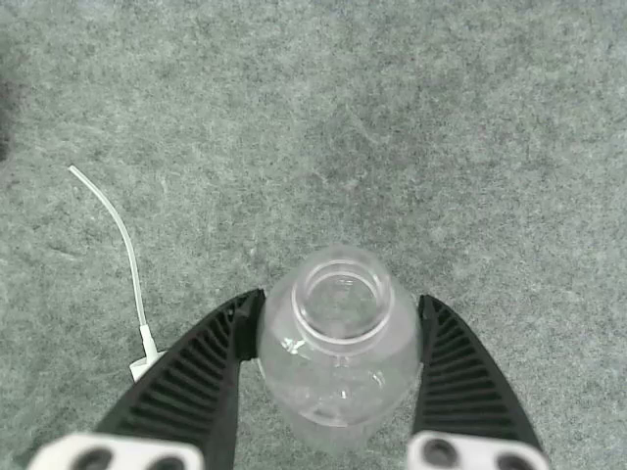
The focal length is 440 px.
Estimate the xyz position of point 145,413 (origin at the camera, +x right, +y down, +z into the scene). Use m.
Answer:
(-0.033, 0.033, 0.083)

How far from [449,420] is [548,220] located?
0.195 m

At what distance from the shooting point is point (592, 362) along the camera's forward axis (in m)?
0.244

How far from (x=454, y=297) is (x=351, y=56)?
0.144 metres

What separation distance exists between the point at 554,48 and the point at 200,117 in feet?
0.660

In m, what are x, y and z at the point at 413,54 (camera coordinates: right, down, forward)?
(0.050, -0.100, 0.245)

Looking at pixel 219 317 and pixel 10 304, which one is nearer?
pixel 219 317

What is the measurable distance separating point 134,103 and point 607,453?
0.322m

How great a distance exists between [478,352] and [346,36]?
198 millimetres

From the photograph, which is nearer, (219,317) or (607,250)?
(219,317)

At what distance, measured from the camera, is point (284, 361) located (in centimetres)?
11.3

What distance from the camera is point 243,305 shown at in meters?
0.124

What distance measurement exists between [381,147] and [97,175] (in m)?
0.154

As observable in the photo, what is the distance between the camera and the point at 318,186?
24.1 centimetres

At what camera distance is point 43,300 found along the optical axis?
23.7cm

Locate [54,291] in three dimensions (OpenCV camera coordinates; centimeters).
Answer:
(-14.4, 3.0, 23.7)

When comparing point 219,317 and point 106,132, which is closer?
point 219,317

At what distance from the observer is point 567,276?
0.806ft

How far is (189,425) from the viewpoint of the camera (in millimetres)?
81

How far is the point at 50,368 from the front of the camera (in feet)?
0.774

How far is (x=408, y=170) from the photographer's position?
9.59 inches
